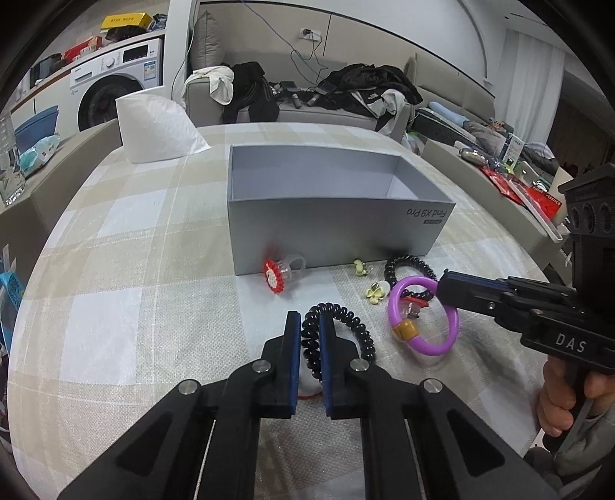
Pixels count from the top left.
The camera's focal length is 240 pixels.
**Question:** What distance is the surface at column 421, row 180 from the camera at? Report lengths in cm. Use a full sentence.
**Answer:** Measured from the camera, the surface at column 421, row 180 is 20.8 centimeters away.

**Question:** distance from camera to the surface at column 313, row 301? Report lengths in cm. Use a full sentence.
**Answer:** From the viewpoint of this photo, the surface at column 313, row 301 is 16.2 centimeters away.

**Question:** So is the surface at column 133, row 348 further from the camera than 20 centimeters, would you say? Write 1 for yes and 0 for no.
**Answer:** 0

**Question:** How far into the scene is the surface at column 361, row 211, counting from the camera? Report lengths in cm. Use a full sentence.
**Answer:** From the viewpoint of this photo, the surface at column 361, row 211 is 15.3 centimeters away.

**Question:** how far apart the surface at column 361, row 211 and the surface at column 313, row 301
Report lengths in cm. Use a full sentence.
**Answer:** The surface at column 313, row 301 lies at a distance from the surface at column 361, row 211 of about 6.9 centimeters.

